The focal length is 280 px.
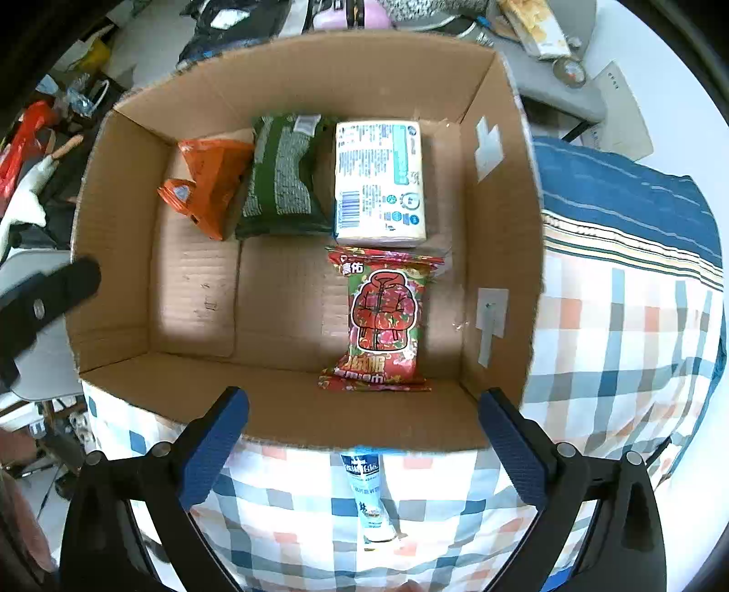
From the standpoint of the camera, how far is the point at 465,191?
0.213 meters

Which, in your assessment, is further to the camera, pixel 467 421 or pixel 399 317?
pixel 399 317

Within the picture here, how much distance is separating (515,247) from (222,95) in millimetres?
252

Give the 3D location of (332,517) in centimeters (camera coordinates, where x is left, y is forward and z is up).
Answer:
(3.1, 24.4, -22.5)

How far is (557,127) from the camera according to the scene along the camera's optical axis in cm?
75.9

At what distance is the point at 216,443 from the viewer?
0.075 m

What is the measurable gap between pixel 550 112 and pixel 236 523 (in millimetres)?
1511

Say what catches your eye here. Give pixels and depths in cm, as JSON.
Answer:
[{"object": "blue-white stick pack", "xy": [367, 492], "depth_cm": 22.2}, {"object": "cardboard box", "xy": [283, 410], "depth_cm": 15.9}]

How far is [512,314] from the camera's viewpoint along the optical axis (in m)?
0.142

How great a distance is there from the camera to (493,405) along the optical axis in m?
0.091

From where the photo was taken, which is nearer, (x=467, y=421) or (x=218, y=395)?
(x=467, y=421)

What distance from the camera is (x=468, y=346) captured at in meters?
0.206

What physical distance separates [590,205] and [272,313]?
33.2cm

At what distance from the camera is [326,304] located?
22.9cm

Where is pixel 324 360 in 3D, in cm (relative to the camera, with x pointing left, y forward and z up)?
(3.1, 23.0, -4.3)

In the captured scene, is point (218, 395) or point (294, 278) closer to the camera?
point (218, 395)

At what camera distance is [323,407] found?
16.6cm

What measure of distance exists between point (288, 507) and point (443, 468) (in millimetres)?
172
